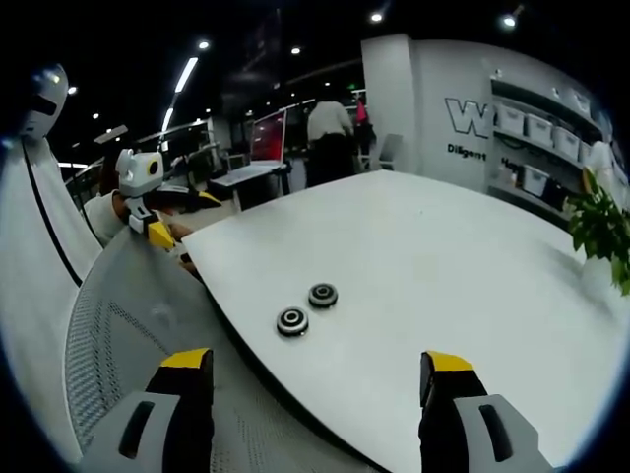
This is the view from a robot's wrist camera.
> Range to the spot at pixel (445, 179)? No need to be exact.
107 centimetres
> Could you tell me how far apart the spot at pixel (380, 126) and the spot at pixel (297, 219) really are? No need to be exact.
229 centimetres
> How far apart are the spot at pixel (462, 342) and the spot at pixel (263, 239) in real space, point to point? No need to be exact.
45 centimetres
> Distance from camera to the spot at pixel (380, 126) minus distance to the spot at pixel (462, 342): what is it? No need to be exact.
195 centimetres
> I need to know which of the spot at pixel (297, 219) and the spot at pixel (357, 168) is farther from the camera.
the spot at pixel (357, 168)
